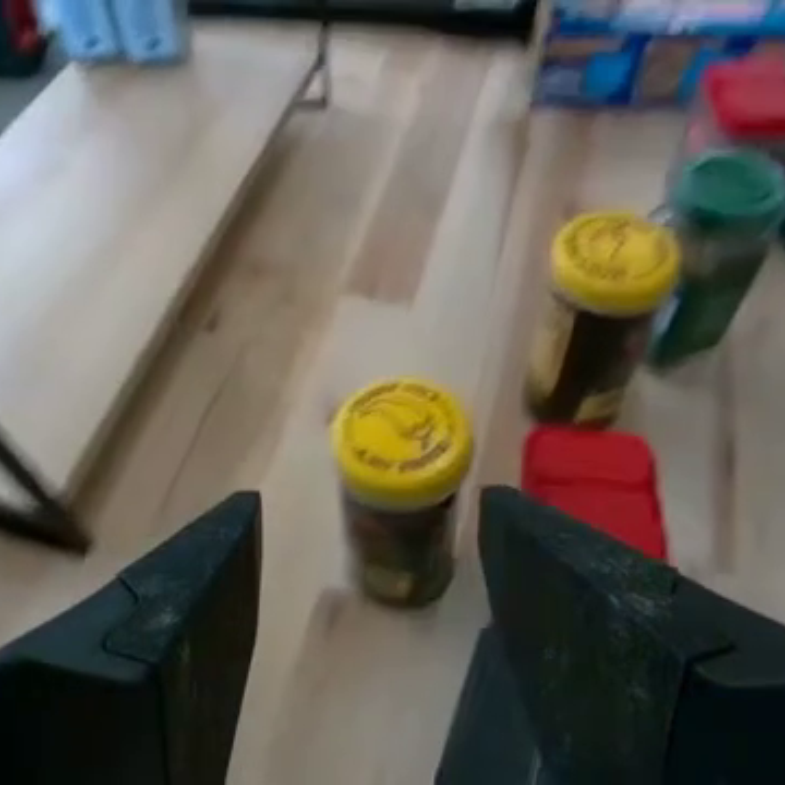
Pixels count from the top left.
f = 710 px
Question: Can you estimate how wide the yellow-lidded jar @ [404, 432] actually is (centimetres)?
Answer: I'd estimate 3.8 cm.

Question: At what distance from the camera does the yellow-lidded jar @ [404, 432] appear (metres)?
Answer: I'd say 0.240 m.

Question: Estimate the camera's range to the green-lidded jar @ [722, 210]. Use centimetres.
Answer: About 29.6 cm.

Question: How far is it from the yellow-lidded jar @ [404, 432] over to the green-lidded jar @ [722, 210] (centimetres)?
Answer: Roughly 17.8 cm.

